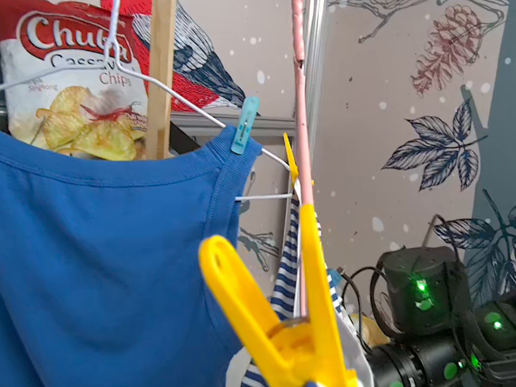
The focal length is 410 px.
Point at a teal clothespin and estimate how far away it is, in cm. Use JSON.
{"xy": [247, 129], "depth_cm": 41.1}
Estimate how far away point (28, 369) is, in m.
0.410
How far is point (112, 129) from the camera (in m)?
0.516
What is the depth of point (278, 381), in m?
0.093
